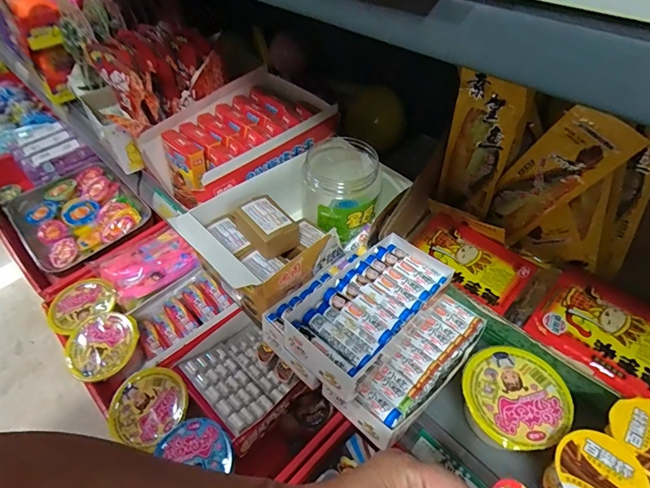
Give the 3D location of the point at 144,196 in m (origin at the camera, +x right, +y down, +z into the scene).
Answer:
(-0.319, -0.083, 0.724)

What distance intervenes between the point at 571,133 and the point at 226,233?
1.269 ft

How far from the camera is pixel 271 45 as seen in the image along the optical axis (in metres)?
0.734

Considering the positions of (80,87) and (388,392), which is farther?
(80,87)

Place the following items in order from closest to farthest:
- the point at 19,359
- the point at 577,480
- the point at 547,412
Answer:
the point at 577,480 < the point at 547,412 < the point at 19,359

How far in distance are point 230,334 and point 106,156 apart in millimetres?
534

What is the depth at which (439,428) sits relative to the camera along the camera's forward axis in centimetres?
40.0

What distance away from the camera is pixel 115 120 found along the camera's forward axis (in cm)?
59.4

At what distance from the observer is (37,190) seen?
2.802 feet

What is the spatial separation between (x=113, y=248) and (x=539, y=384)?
657 millimetres

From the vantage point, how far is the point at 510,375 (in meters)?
0.387

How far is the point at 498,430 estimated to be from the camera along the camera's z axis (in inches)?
13.84

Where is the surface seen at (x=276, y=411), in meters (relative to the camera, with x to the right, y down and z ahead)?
(-0.059, 0.206, 0.504)

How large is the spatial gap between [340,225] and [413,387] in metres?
0.211

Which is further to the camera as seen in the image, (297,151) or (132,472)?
(297,151)

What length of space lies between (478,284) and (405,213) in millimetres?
122

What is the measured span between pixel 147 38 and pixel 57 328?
0.433 metres

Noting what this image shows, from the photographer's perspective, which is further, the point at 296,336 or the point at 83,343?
the point at 83,343

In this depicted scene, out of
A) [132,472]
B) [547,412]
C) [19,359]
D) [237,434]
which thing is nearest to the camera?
[132,472]

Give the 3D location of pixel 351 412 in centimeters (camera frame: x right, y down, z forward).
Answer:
(2.5, 15.7, 38.3)

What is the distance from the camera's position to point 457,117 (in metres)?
0.481

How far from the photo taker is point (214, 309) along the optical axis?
615mm

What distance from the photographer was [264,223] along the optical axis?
45.1 centimetres
